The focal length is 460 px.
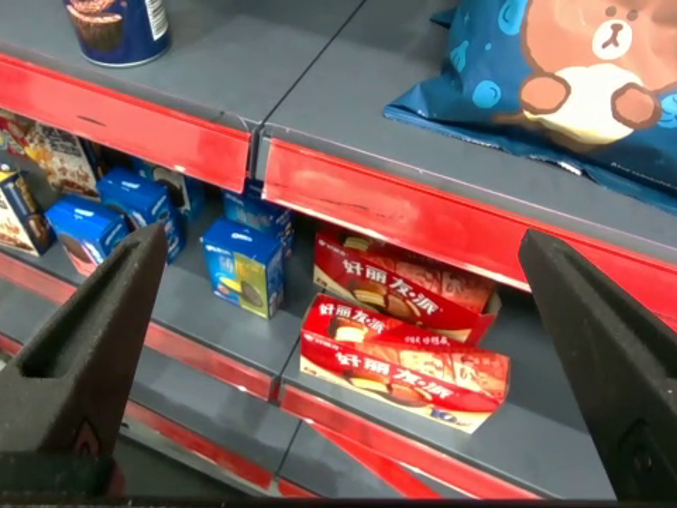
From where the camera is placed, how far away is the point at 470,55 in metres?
0.26

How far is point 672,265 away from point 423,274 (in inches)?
13.37

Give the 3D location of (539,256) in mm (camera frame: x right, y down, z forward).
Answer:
(49, 1, 115)

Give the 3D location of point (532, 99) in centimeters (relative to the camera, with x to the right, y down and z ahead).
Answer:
(10.3, -8.2, 25.1)

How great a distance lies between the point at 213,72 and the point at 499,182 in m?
0.21

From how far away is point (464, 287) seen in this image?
0.58 metres

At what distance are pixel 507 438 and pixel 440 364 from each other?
0.16 metres

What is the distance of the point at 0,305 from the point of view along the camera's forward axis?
103.6 centimetres

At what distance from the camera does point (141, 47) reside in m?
0.32

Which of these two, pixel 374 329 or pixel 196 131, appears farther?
pixel 374 329

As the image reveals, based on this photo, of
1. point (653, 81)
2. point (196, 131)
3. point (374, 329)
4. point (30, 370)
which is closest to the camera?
point (30, 370)

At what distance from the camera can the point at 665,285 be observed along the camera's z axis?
0.26 meters

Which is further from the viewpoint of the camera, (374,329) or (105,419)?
(374,329)

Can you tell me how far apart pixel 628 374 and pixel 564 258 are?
0.03 m

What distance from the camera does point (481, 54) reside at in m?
0.26

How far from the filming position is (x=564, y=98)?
245mm

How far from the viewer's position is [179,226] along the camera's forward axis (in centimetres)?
71.1

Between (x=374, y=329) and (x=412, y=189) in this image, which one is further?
(x=374, y=329)

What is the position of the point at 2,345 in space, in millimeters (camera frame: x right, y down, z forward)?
(-775, 210, 1021)

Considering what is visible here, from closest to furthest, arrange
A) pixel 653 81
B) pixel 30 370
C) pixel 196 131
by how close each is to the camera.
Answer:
1. pixel 30 370
2. pixel 653 81
3. pixel 196 131

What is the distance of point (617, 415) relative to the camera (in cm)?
8.7

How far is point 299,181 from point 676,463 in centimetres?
25.1

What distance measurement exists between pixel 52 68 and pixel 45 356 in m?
0.34
